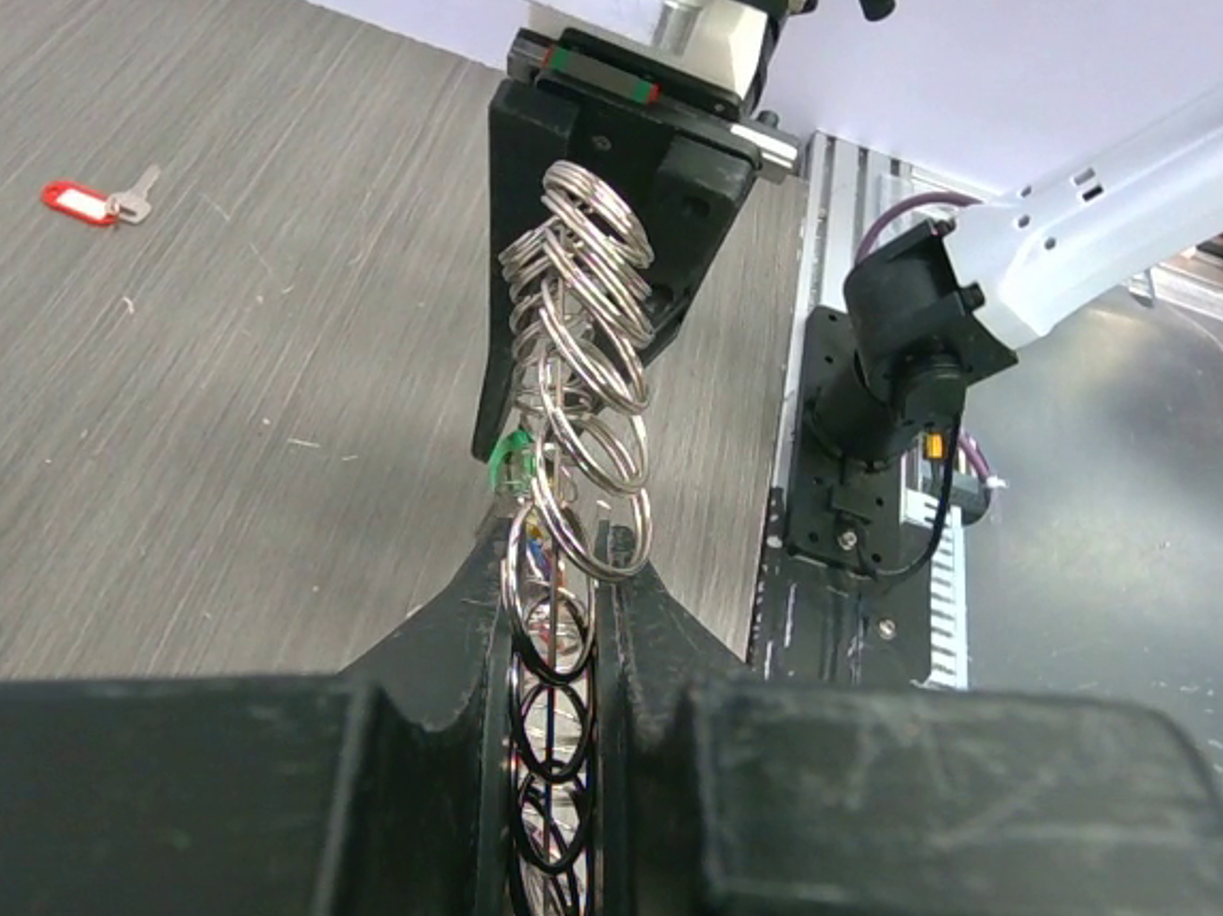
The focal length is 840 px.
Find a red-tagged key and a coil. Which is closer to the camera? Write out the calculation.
Red-tagged key: at (69, 197), depth ≈ 51.1 cm
Coil: at (576, 286), depth ≈ 11.1 cm
Depths: 11.1 < 51.1
Closer: coil
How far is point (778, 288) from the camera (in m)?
0.612
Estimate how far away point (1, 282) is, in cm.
47.3
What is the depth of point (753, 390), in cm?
55.4
